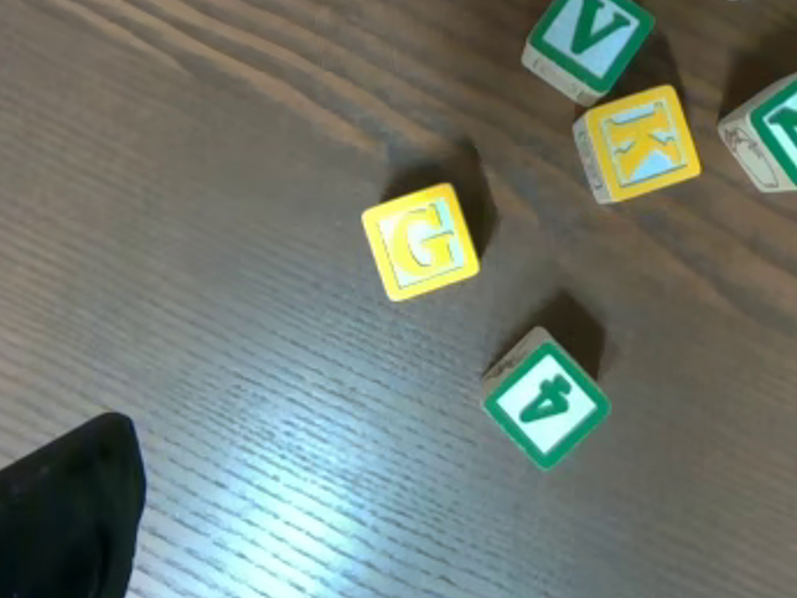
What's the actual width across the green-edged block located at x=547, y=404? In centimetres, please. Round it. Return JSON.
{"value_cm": 3}
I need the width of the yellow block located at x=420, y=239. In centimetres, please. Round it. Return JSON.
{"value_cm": 3}
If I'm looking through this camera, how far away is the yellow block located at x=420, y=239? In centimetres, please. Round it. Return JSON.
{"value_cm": 23}
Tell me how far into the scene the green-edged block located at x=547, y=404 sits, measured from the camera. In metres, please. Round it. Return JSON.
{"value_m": 0.23}
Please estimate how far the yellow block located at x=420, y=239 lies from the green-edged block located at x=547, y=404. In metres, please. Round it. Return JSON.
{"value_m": 0.06}
